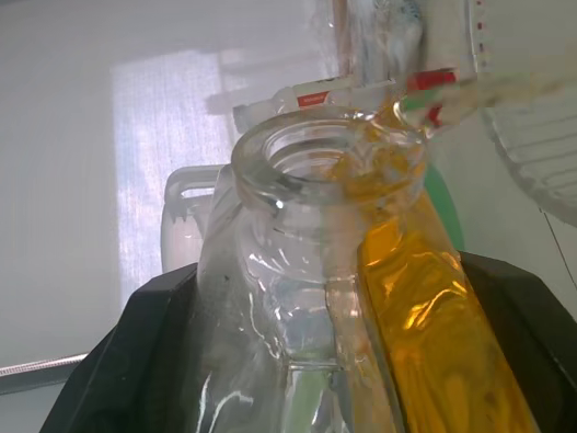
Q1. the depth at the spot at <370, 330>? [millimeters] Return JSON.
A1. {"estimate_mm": 74}

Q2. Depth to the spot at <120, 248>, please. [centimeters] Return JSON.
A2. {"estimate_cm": 77.6}

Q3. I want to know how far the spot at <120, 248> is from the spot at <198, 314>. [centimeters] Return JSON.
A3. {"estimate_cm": 75.4}

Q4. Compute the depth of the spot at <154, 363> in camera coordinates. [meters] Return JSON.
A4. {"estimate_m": 0.063}

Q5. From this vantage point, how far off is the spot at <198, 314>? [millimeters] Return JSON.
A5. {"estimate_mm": 80}

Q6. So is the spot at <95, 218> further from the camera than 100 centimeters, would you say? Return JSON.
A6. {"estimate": false}

